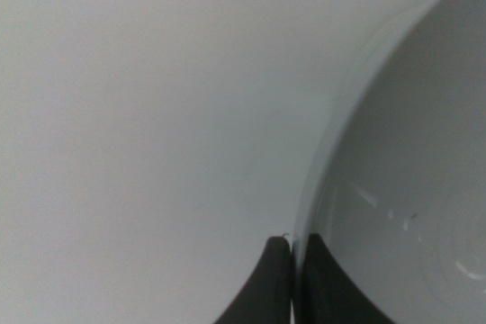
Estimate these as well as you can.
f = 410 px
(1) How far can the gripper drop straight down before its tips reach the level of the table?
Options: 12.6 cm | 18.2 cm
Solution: 18.2 cm
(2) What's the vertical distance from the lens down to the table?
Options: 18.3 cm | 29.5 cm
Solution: 29.5 cm
